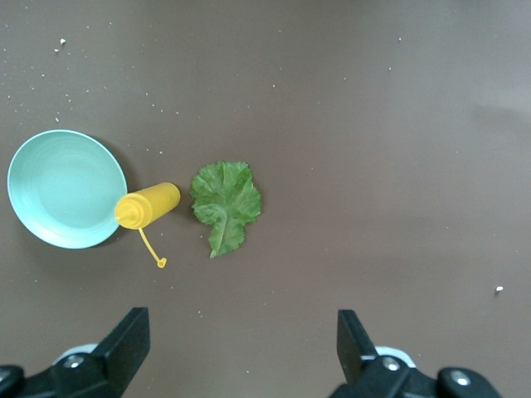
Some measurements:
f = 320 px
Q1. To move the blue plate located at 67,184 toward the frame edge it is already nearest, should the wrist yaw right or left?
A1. right

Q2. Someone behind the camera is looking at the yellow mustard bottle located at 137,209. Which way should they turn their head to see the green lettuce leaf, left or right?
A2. right

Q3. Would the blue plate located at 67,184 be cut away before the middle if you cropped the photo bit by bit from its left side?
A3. yes

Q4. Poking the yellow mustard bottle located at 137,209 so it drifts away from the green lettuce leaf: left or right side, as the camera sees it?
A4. right

